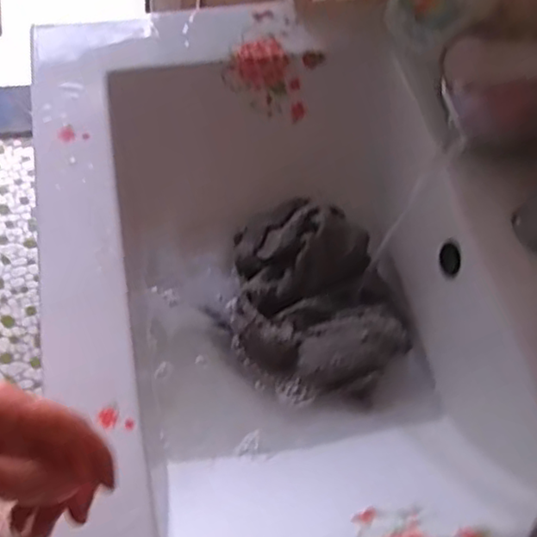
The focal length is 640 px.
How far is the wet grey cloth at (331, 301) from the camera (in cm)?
58.1
